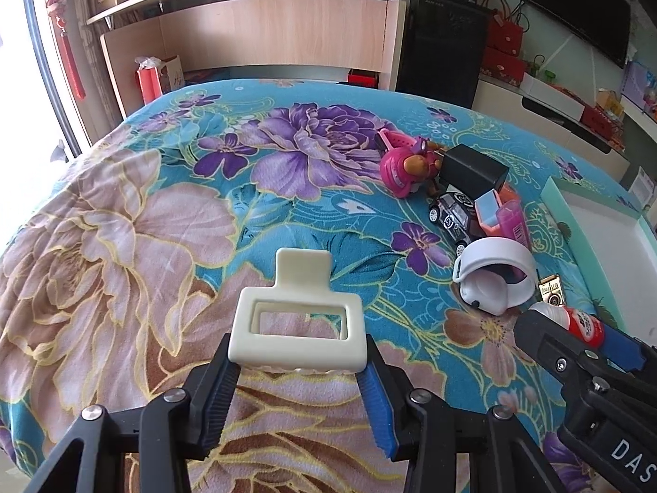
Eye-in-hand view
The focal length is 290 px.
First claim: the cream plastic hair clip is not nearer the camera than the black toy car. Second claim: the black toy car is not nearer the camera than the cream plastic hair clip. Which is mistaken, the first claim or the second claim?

the first claim

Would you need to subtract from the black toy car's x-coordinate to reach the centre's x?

yes

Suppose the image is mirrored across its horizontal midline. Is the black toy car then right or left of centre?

right

